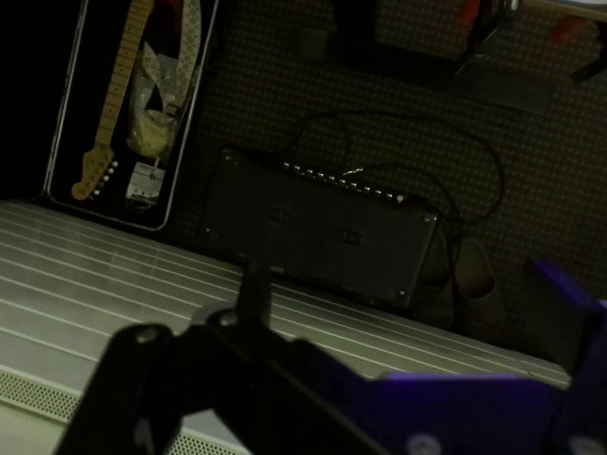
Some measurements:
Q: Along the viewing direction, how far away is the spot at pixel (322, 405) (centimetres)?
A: It's 8.0 centimetres away.
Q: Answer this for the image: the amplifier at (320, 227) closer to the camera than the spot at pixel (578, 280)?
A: yes
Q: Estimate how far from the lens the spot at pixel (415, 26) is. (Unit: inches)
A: Roughly 47.7 inches.
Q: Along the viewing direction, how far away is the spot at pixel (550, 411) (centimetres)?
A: Maybe 8.6 centimetres.
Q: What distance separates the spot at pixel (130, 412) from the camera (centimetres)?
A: 8.4 centimetres from the camera.
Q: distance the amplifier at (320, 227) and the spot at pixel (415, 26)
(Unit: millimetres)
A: roughly 633 millimetres
